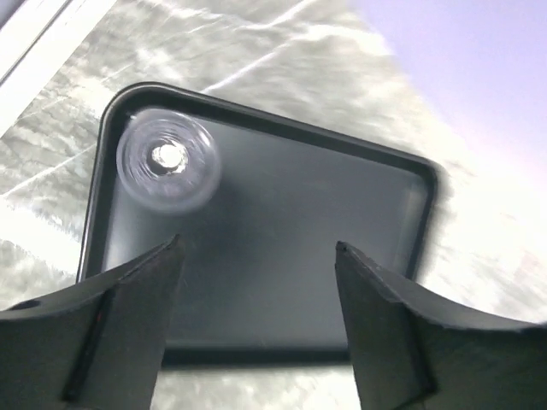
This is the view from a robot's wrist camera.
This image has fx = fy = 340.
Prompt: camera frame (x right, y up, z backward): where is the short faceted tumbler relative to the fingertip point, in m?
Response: (-0.082, 0.059, -0.132)

